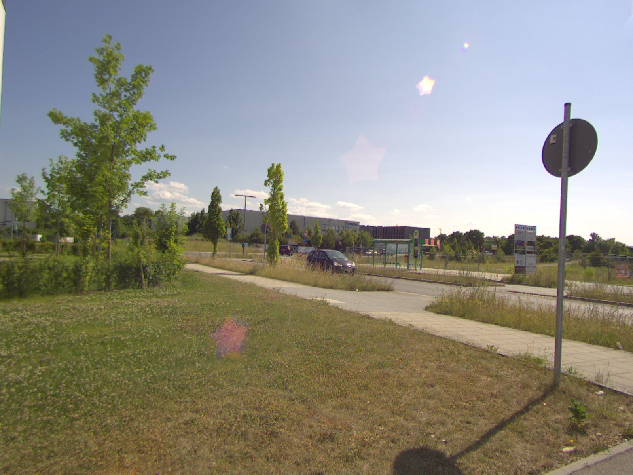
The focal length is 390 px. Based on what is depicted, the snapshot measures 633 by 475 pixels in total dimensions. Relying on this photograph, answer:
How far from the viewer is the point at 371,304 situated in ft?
33.5

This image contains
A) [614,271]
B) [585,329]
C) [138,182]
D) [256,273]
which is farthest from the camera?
[614,271]

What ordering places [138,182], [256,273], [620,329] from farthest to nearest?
[256,273], [138,182], [620,329]

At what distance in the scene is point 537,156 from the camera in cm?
447

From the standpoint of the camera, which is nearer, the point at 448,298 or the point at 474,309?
the point at 474,309

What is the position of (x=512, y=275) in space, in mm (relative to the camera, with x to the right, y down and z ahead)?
(11948, 2241, 23894)

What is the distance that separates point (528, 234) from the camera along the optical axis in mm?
24838

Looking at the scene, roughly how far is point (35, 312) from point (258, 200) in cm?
1596

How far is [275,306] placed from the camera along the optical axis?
8.13 m

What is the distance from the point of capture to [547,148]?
4354 mm

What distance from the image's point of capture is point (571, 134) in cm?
409

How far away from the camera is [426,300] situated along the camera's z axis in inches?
438

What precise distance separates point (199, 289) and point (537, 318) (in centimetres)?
799

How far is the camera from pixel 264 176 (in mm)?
21804

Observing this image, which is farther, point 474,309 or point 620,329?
point 474,309

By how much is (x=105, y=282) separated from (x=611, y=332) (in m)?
11.2

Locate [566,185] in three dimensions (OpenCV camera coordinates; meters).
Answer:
(2.63, -0.52, 4.13)

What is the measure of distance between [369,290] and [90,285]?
8.81 metres

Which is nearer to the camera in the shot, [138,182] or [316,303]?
[316,303]

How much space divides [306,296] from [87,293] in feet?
16.5

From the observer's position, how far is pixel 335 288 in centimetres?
1368

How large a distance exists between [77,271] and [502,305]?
10.2 m

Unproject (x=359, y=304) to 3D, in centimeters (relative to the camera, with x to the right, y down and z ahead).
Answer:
(106, 159, 962)
